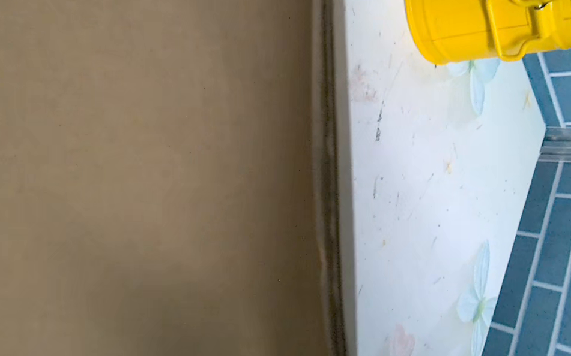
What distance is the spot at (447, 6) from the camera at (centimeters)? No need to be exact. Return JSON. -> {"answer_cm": 27}
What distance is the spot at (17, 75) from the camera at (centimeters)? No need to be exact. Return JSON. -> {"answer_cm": 12}
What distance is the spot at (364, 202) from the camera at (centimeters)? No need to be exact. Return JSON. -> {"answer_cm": 28}
